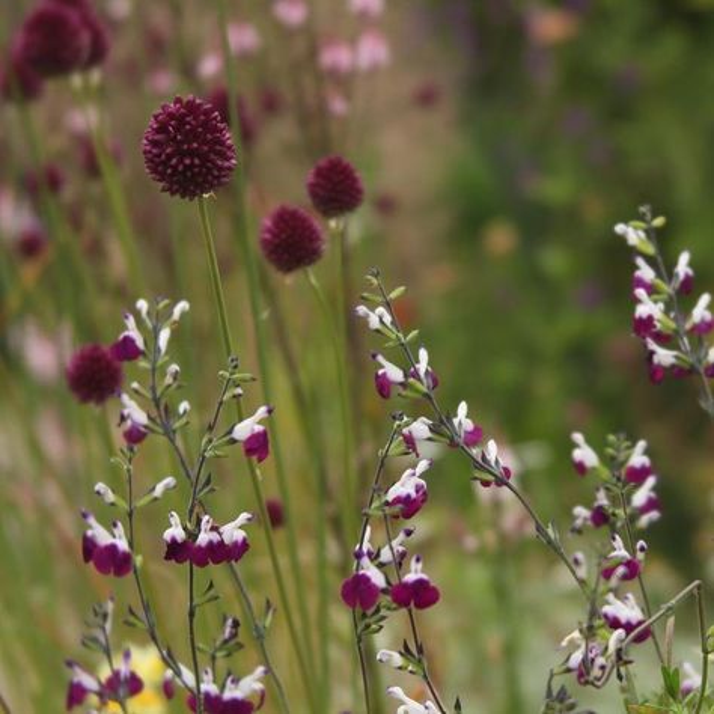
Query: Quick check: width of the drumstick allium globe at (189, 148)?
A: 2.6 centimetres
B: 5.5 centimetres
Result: A
